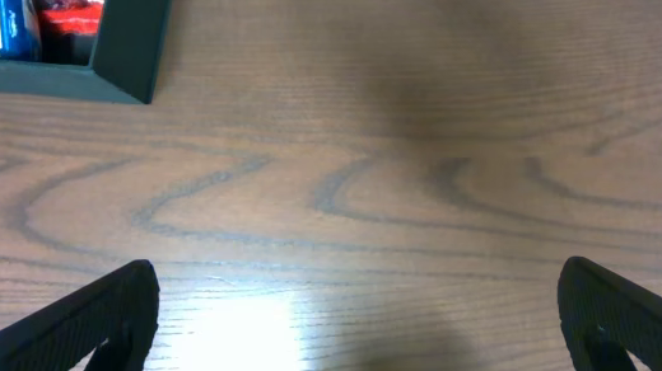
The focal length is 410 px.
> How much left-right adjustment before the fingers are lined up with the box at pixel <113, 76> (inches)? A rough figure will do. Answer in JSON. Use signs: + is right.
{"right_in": -6}
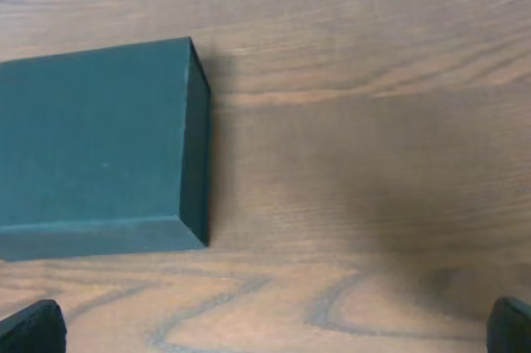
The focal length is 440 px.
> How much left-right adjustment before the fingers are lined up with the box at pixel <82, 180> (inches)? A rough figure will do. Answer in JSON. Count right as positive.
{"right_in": -6}
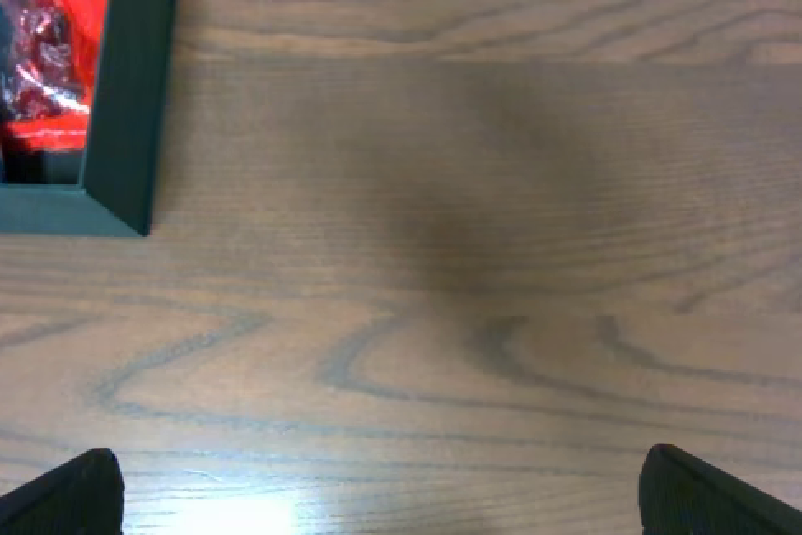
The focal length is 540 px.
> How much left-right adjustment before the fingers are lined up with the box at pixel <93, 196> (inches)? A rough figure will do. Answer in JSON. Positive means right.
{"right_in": -5}
